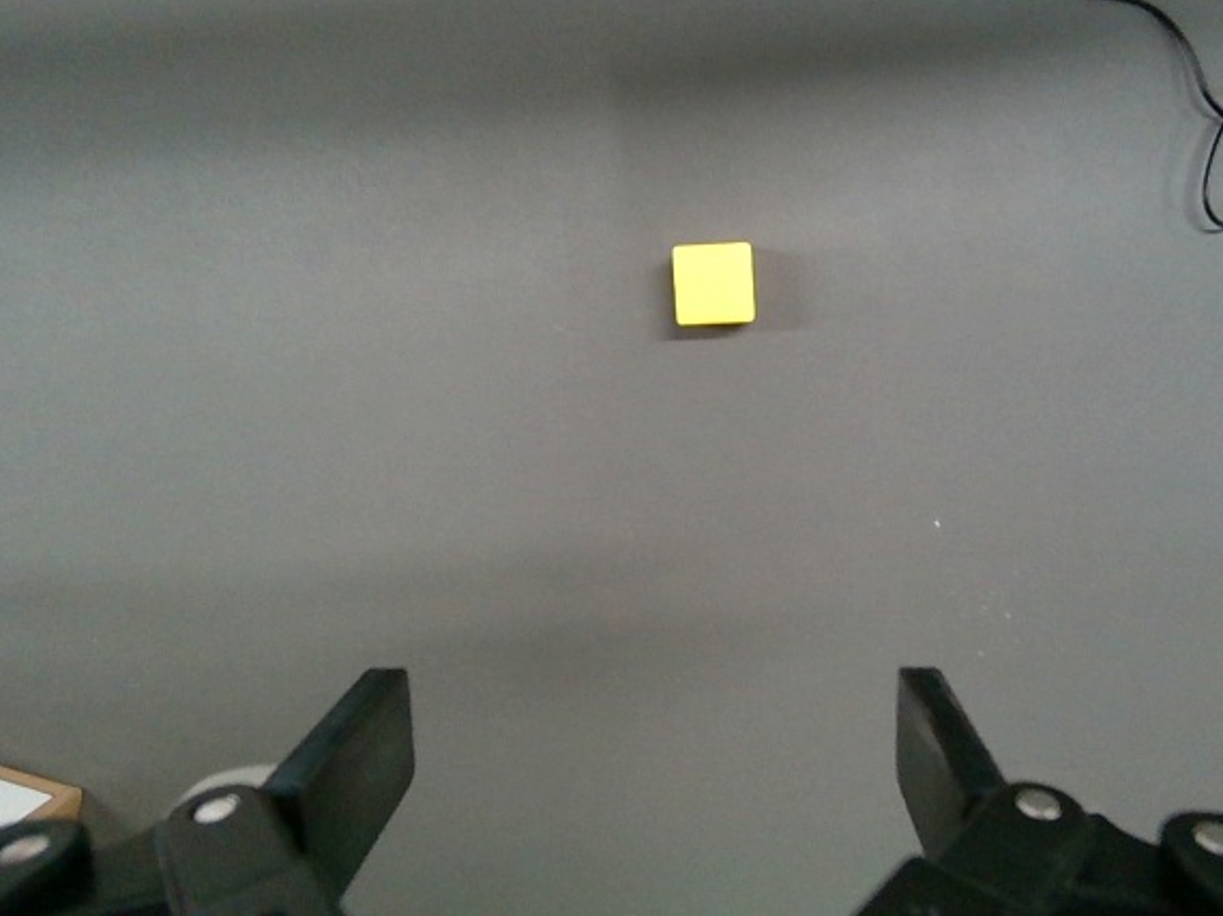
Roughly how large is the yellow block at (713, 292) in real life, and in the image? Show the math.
Real size ≈ 5.4 cm
Edges: (713, 243), (713, 329)
Apparent size = 329 − 243 = 86 px
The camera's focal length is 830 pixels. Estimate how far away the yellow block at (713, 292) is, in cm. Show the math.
Distance = focal length × real size / apparent size = 830 × 5.4 / 86 = 52.1 cm
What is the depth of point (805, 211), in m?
0.568
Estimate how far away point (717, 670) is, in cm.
61.5
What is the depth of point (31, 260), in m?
0.606
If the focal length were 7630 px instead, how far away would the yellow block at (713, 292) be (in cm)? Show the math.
Distance = focal length × real size / apparent size = 7630 × 5.4 / 86 = 479.1 cm
